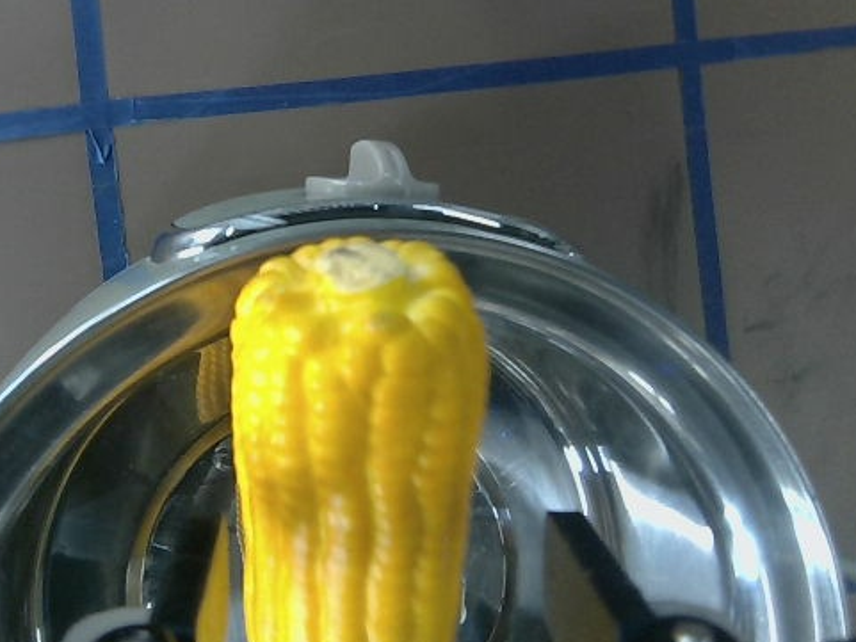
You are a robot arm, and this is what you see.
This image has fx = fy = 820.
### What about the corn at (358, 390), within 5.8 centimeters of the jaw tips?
yes

